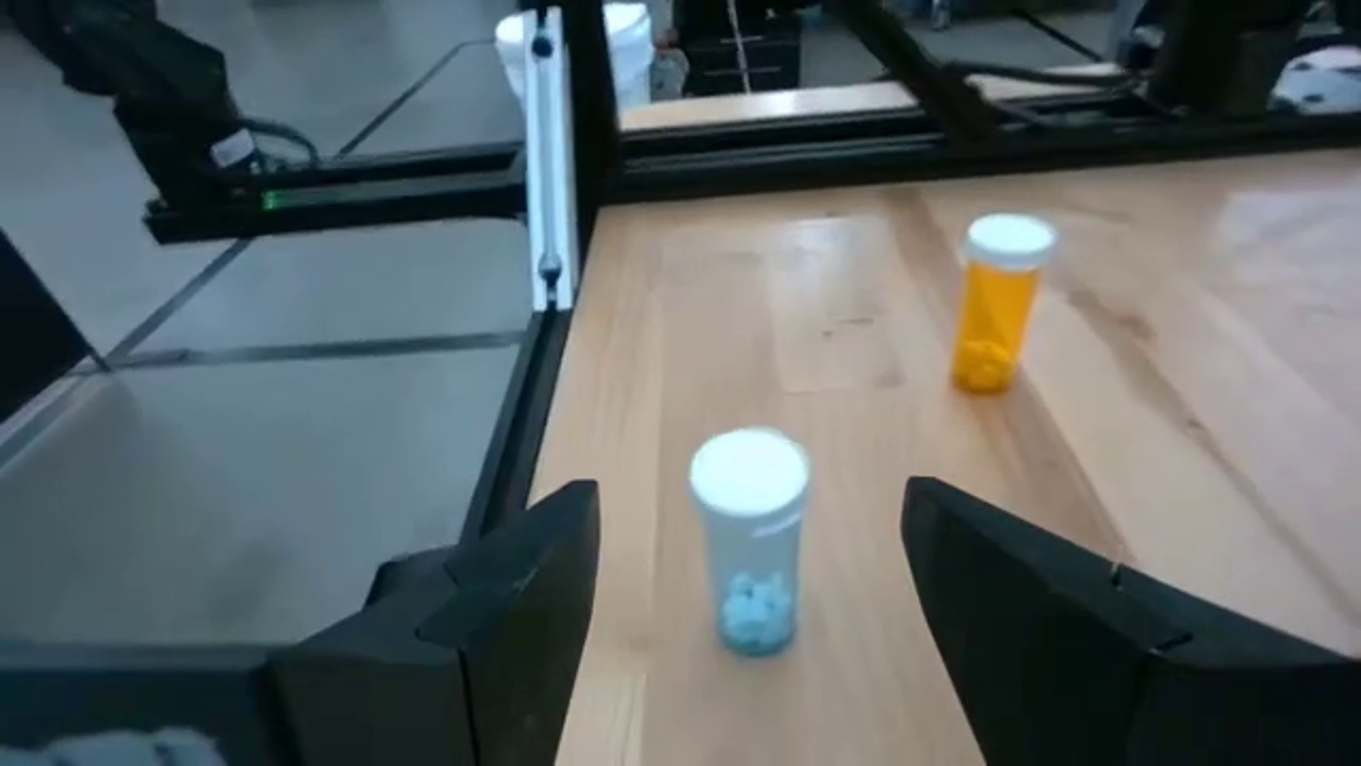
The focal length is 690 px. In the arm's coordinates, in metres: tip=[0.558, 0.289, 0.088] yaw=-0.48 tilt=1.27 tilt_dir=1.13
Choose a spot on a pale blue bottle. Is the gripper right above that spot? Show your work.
Pale blue bottle: pixel (747, 539)
Going straight down, the gripper lands at: (775, 758)
Error right in the picture ~ -0.001 m
Error up in the picture ~ 0.025 m
Picture right, in the arm's axes = (cos(yaw), sin(yaw)) = (cos(-0.48), sin(-0.48)) = (0.887, -0.462)
Picture up, in the arm's axes = (-sin(yaw), cos(yaw)) = (0.462, 0.887)
Move = error right * picture right + error up * picture up = -0.001 * (0.887, -0.462) + 0.025 * (0.462, 0.887) = (0.011, 0.023) m
New position = tip + move = (0.558, 0.289) + (0.011, 0.023) = (0.569, 0.312) m
Length of the move = sqrt(0.011**2 + 0.023**2) = 0.025 m
Lined up (within 0.02 m)? 0.025 >= 0.02, so no
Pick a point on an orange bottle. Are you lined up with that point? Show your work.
Orange bottle: pixel (1000, 298)
Going straight down, the gripper lands at: (775, 758)
Error right in the picture ~ 0.090 m
Error up in the picture ~ 0.124 m
Picture right, in the arm's axes = (cos(yaw), sin(yaw)) = (cos(-0.48), sin(-0.48)) = (0.887, -0.462)
Picture up, in the arm's axes = (-sin(yaw), cos(yaw)) = (0.462, 0.887)
Move = error right * picture right + error up * picture up = 0.090 * (0.887, -0.462) + 0.124 * (0.462, 0.887) = (0.137, 0.068) m
New position = tip + move = (0.558, 0.289) + (0.137, 0.068) = (0.695, 0.357) m
Length of the move = sqrt(0.137**2 + 0.068**2) = 0.153 m
Lined up (within 0.02 m)? 0.153 >= 0.02, so no
